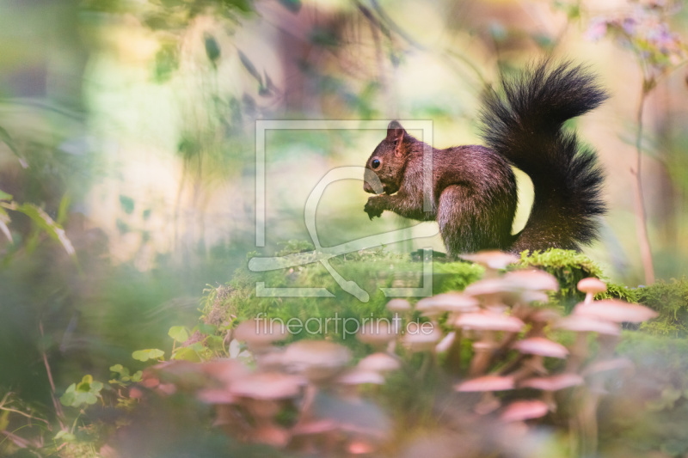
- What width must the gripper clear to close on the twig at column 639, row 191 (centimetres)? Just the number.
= 0.7
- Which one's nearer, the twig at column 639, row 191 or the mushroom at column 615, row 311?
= mushroom
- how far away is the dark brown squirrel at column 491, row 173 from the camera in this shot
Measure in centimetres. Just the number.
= 54.6
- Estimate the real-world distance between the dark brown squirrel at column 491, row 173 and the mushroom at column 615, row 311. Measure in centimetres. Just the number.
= 21.5
